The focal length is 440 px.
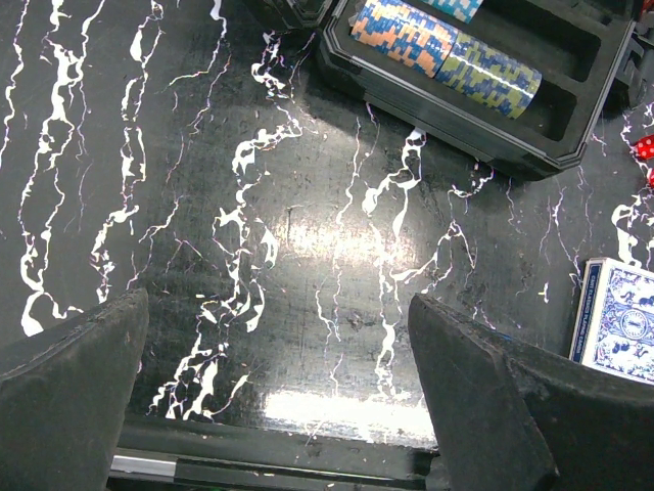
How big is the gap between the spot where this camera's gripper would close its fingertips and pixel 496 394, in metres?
0.08

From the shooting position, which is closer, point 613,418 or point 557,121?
point 613,418

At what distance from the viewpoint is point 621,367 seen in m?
0.36

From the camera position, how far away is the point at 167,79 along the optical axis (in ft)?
1.13

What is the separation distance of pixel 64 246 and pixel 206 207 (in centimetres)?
11.0

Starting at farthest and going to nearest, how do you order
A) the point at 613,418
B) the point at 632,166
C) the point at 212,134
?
the point at 632,166 → the point at 212,134 → the point at 613,418

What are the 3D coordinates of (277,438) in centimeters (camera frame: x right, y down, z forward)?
(-3.7, 14.4, 32.5)

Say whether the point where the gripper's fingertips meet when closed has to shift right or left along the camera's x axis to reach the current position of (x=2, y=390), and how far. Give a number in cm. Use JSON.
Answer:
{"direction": "left", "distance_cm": 3.6}

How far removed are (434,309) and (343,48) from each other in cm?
24.7

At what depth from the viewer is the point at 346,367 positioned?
0.34 metres

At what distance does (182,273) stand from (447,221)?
0.21 metres

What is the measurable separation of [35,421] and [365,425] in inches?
11.41

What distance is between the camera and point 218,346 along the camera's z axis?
1.062ft

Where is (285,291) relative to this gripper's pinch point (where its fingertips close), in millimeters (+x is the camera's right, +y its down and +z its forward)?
(-15, 16, 190)

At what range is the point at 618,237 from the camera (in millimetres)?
393

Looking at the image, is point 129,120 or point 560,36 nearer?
point 129,120

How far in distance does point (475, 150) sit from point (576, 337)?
6.60 inches

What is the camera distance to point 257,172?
1.137 ft

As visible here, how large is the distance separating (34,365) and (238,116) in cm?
30.1

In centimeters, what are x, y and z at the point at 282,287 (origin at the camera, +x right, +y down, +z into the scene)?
(-3.5, 3.3, 33.8)

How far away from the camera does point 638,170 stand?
40.5 cm

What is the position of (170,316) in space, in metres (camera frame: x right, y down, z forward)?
(-0.118, 0.053, 0.320)

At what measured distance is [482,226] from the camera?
0.37 m

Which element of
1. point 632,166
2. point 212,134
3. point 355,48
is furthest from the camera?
point 632,166

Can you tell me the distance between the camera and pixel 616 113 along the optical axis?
40.9 cm

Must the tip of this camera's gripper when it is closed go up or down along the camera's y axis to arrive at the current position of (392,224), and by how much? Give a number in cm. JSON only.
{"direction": "up", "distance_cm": 3.6}

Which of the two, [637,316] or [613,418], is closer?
[613,418]
